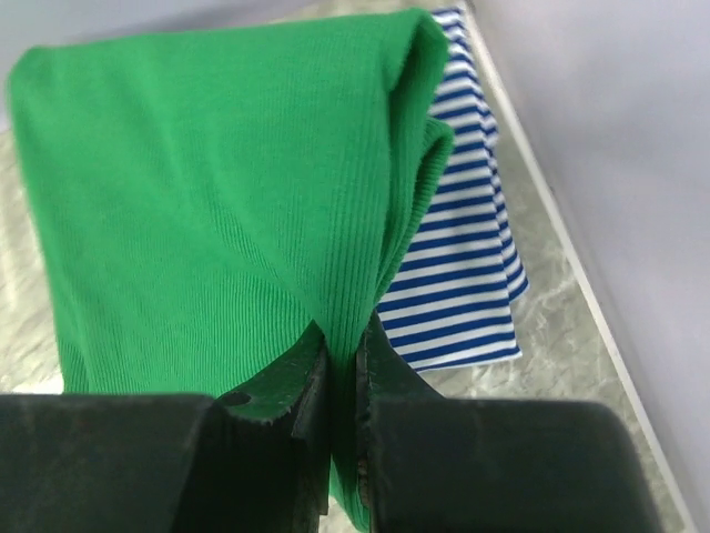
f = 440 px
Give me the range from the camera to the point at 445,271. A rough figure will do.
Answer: 25cm
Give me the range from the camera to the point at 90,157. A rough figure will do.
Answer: 18cm
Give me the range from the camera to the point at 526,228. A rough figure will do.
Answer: 28cm
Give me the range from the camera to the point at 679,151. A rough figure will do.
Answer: 20cm
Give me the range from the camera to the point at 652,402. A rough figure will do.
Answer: 29cm
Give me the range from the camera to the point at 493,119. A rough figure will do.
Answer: 26cm
